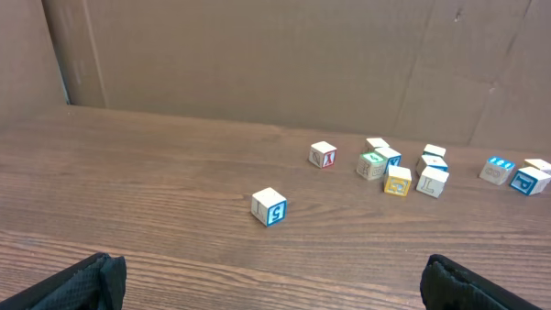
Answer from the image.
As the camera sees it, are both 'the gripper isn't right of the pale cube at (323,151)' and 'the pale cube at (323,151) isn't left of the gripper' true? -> yes
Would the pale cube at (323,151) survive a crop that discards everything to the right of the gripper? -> no
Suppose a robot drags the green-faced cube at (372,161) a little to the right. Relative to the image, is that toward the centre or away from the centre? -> away from the centre
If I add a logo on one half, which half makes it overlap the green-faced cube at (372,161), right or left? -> right
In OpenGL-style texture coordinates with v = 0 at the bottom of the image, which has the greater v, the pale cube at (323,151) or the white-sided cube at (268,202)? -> the pale cube
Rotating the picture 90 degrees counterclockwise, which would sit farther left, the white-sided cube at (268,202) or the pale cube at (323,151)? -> the pale cube
